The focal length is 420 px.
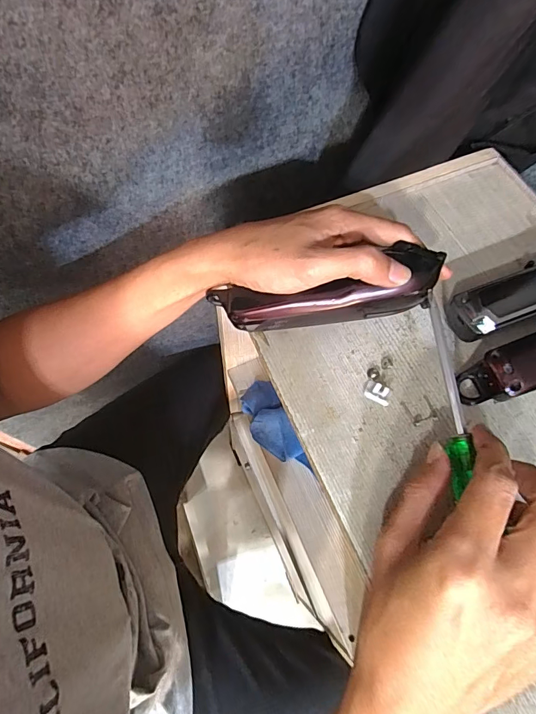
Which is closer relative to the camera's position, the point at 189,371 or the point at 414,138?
the point at 414,138

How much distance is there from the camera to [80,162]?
364 millimetres

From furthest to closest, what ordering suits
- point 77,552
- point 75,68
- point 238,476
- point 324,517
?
point 238,476 → point 324,517 → point 77,552 → point 75,68

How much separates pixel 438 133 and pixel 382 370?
200 millimetres

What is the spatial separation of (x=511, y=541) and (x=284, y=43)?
398mm

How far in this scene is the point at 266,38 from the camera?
34.2 cm

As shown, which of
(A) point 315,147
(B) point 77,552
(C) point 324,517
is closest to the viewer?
(B) point 77,552

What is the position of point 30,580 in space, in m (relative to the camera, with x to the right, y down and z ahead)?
(-0.162, 0.152, 0.290)

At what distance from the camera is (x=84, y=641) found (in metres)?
0.331

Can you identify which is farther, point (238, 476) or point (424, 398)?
point (238, 476)

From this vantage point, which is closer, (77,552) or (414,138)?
(414,138)

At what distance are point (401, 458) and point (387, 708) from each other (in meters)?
0.138

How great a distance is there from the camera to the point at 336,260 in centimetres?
27.4

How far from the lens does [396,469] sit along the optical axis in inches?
12.08

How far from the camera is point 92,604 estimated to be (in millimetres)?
365

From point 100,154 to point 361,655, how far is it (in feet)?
1.372

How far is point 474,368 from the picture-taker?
322 millimetres

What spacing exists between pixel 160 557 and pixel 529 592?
43.6cm

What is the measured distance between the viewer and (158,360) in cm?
77.0

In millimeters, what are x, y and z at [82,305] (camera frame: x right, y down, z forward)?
(-153, -43, 338)

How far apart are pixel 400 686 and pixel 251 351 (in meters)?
0.402

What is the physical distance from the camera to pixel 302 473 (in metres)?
0.564

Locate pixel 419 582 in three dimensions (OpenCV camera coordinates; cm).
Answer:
(7.3, 10.9, 21.9)
